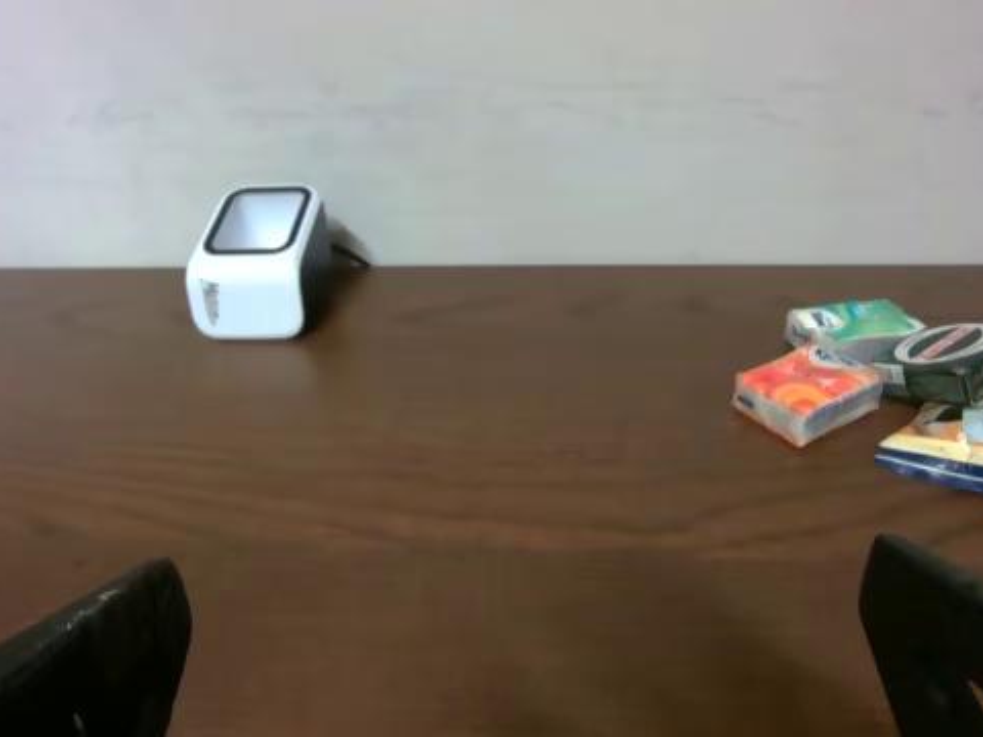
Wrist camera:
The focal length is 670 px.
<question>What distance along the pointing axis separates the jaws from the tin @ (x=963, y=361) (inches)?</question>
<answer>10.6 in.</answer>
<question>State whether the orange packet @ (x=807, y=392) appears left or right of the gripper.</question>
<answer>Right.</answer>
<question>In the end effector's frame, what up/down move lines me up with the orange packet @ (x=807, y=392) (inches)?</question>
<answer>3.9 in down.</answer>
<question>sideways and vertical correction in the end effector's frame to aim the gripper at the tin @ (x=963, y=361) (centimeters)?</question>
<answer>25.4 cm to the right / 8.0 cm down.</answer>
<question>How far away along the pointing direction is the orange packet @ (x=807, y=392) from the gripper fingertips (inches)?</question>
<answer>10.5 in.</answer>
